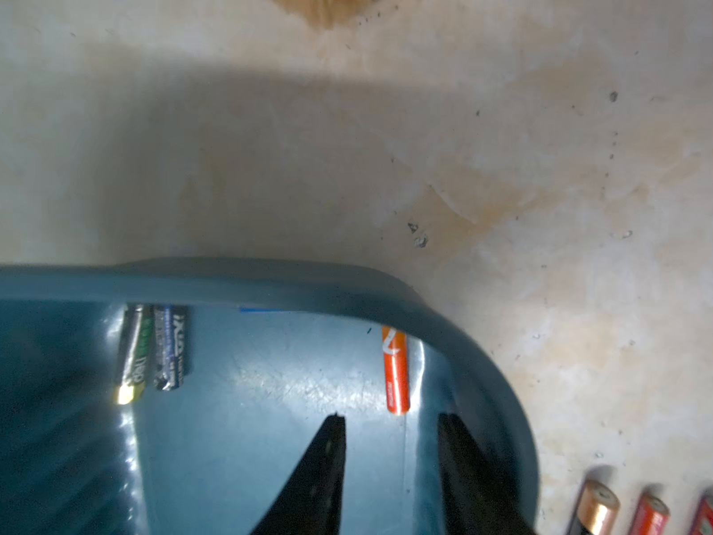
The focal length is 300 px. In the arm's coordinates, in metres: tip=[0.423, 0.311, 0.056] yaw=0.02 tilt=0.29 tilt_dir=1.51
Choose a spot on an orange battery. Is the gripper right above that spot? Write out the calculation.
Orange battery: pixel (394, 346)
Going straight down, the gripper lands at: (387, 380)
Gap right in the image ~ 0.003 m
Gap up in the image ~ 0.014 m
Image right, in the arm's axes = (cos(yaw), sin(yaw)) = (cos(0.02), sin(0.02)) = (1.000, 0.020)
Image up, in the arm's axes = (-sin(yaw), cos(yaw)) = (-0.020, 1.000)
Move = gap right * image right + gap up * image up = 0.003 * (1.000, 0.020) + 0.014 * (-0.020, 1.000) = (0.003, 0.014) m
Goal = tip + move = (0.423, 0.311) + (0.003, 0.014) = (0.426, 0.325) m
Distance to move = sqrt(0.003**2 + 0.014**2) = 0.014 m
Lined up (within 0.02 m)? 0.014 < 0.02, so yes
